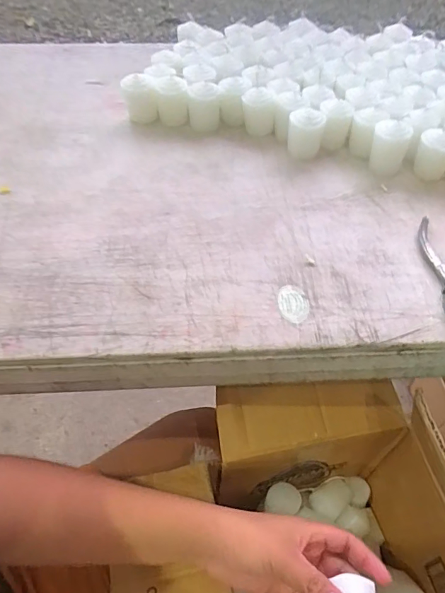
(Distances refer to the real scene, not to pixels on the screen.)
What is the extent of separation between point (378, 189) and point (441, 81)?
0.189m

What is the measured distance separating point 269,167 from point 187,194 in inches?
4.05

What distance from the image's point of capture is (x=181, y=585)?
348 millimetres

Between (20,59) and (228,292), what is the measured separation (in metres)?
0.522

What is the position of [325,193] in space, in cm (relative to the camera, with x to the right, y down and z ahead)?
(11.0, -10.6, 49.0)

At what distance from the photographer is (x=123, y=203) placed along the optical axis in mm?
468

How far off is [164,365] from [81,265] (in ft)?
0.401

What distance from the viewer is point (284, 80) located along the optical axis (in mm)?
556

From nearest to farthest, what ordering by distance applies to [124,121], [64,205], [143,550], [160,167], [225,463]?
[143,550], [225,463], [64,205], [160,167], [124,121]

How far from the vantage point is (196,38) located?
63.0cm

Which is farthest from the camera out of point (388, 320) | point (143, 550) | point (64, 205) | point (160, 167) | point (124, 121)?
point (124, 121)

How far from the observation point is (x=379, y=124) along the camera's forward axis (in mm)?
501

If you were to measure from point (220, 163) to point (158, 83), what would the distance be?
127 millimetres

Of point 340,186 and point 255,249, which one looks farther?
point 340,186

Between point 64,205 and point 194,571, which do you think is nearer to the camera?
point 194,571

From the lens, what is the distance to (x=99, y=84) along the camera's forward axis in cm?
65.1

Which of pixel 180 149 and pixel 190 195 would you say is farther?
pixel 180 149

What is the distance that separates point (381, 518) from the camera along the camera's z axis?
0.512 metres

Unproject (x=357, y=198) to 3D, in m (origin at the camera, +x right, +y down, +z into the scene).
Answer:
(0.142, -0.101, 0.485)

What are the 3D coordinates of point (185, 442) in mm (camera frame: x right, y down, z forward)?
(-43, 171, 508)

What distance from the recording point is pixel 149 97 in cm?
56.6

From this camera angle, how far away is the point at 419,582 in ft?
1.433

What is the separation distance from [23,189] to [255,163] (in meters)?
0.243
